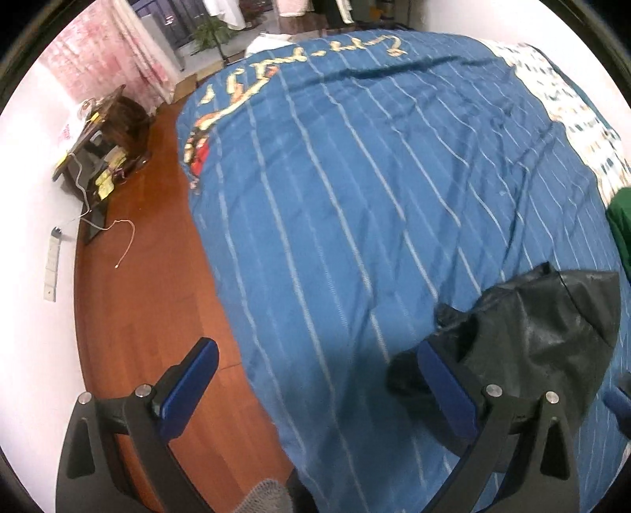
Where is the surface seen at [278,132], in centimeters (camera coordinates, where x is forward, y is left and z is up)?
(30.4, 5.6, 19.2)

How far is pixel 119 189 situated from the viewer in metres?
1.003

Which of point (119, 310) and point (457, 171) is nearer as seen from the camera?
point (457, 171)

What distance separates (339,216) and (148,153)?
139.5 cm

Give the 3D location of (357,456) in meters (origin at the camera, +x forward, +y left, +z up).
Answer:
(0.188, -0.041, -0.190)

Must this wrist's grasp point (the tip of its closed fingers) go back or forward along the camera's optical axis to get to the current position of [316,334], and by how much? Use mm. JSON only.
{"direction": "forward", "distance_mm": 98}

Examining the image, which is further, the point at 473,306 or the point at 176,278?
the point at 176,278

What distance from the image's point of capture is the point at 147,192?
3.083 ft

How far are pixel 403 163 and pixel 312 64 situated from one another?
29.1 cm

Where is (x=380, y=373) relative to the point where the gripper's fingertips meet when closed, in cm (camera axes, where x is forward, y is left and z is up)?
(7.9, -6.0, -6.5)

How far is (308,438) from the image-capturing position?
0.687ft

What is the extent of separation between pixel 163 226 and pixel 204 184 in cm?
71.8

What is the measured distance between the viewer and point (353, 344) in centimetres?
22.1

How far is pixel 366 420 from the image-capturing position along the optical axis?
7.81 inches

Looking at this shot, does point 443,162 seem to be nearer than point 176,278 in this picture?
Yes

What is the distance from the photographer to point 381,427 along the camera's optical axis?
0.193 m

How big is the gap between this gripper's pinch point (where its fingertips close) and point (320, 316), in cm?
10.3

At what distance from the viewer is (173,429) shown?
5.8 cm

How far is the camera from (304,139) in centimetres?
29.5

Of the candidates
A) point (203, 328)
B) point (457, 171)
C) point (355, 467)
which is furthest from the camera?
point (203, 328)

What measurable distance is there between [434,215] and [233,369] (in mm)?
713

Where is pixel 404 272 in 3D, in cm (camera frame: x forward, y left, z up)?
(23.4, -8.8, -0.5)

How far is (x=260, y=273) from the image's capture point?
0.255 m

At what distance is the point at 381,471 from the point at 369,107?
1.548ft

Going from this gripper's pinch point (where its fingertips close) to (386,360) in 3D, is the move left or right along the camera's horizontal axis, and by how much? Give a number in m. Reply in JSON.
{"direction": "right", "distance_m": 0.066}

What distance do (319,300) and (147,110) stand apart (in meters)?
1.862

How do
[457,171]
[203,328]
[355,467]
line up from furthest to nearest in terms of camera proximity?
[203,328] → [457,171] → [355,467]
